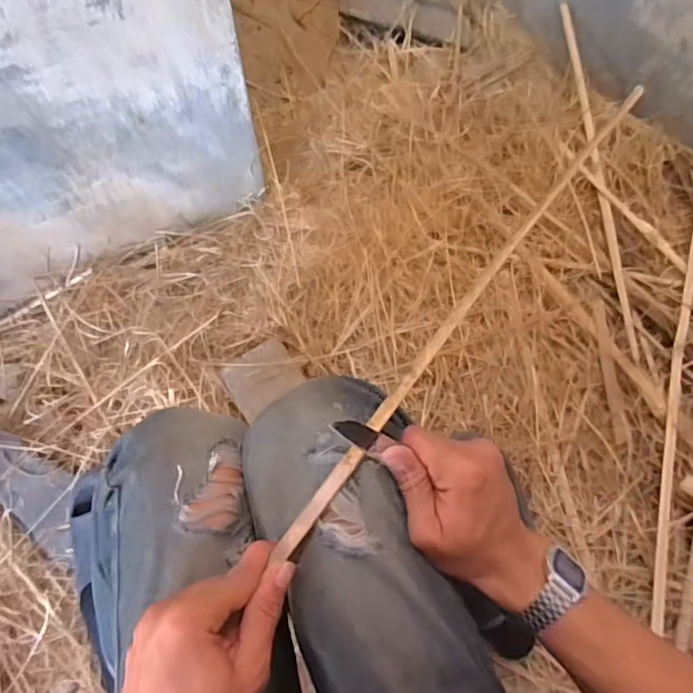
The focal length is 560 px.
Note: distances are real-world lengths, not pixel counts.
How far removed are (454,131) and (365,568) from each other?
3.011 ft

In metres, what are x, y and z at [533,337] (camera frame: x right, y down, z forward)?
(0.290, -0.013, 0.861)

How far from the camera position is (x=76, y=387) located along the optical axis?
2.900 ft

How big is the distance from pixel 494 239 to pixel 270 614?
2.439ft

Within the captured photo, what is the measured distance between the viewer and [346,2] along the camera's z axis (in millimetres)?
1166

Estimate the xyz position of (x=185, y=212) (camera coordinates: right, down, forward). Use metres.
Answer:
(-0.270, -0.224, 0.933)

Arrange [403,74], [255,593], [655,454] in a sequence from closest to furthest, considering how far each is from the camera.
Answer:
[255,593]
[655,454]
[403,74]

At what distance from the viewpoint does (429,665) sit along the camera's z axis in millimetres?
365

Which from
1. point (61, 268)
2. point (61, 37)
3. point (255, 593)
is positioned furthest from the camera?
point (61, 268)

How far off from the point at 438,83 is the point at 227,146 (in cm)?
46.0

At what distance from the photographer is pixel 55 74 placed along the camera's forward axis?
0.639 m

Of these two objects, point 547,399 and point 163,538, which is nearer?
point 163,538

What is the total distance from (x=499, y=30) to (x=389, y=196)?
1.781 ft

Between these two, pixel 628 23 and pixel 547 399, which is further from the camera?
pixel 628 23

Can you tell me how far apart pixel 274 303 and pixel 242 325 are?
79 millimetres

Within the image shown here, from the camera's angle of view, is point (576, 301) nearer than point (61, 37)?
No

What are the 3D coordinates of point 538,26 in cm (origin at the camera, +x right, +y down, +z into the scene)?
(40.9, -68.1, 118.5)

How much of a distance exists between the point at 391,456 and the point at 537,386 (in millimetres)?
531

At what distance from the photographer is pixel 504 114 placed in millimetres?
1059

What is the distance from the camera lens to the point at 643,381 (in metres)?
0.832

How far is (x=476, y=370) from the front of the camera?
855 millimetres

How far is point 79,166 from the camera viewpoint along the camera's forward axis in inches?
29.90

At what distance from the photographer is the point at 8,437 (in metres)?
0.837
